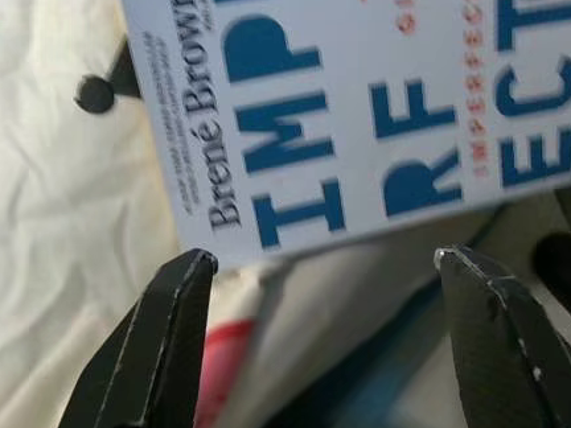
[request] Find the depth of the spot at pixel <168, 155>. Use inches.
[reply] 8.4 in
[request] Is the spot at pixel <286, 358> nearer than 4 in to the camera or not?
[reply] nope
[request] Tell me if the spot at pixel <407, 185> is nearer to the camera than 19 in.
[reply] yep
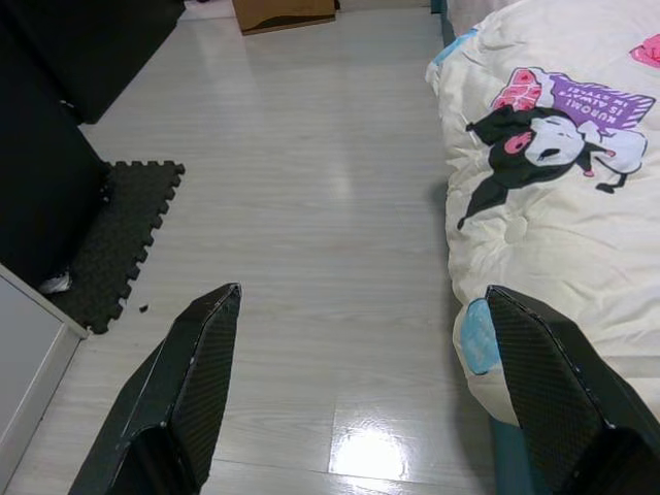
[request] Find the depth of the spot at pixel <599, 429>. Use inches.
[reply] 2.6 in
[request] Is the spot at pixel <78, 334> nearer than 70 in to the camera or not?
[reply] yep
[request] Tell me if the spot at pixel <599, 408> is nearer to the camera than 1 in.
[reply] nope
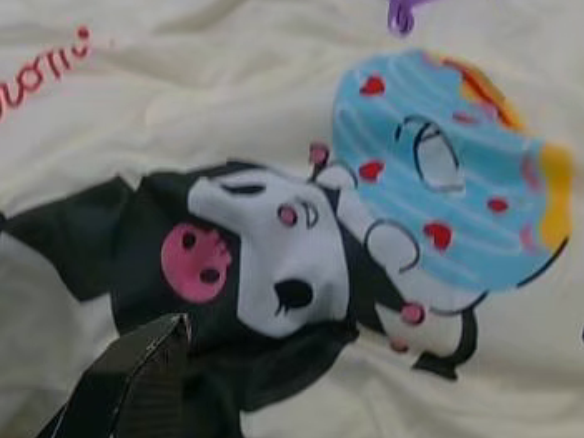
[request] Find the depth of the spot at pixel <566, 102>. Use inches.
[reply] 14.5 in
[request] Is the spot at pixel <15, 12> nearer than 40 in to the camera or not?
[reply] yep
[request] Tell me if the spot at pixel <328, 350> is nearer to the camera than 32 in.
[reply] yep
